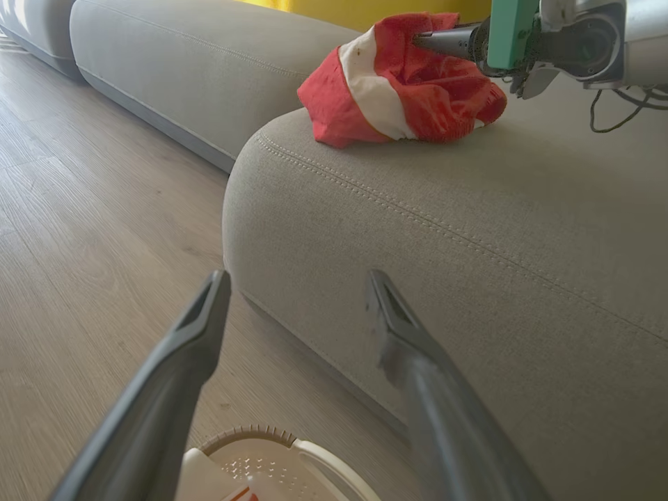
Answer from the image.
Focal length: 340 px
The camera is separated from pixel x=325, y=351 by 43.3 cm.
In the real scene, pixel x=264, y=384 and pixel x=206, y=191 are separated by 55.8 cm, point to point.
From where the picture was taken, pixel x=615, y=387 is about 26.0 cm away.
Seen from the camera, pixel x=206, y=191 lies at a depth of 87.3 cm.
